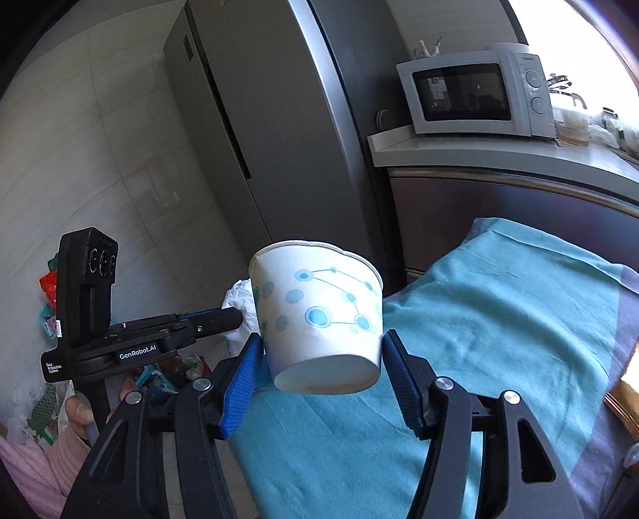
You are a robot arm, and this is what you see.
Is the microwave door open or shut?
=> The microwave door is shut.
How far from the camera would you say the surface at 153,359 is? Use cm.
=> 12.3 cm
Can you see whether the microwave @ 471,94 or the teal cloth @ 499,319 is farther from the camera?
=> the microwave
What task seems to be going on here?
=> Someone seems to be using a hand-held gripper to pick up or move a paper cup.
What distance separates the surface at 240,127 from the camera? Use cm.
=> 72.5 cm
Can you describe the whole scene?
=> This is a wide-angle view of a kitchen, with a tall grey fridge, a microwave on a counter and a bright window at the upper right. In front, a black gripper with blue pads has a patterned paper cup between its jaws, above a surface covered in teal cloth. A hand and a pink sleeve show at the lower left, near a cluttered pile of items.
So how much further back is the steel fridge @ 280,132 than the surface at 354,290, then? Use cm.
=> 50.5 cm
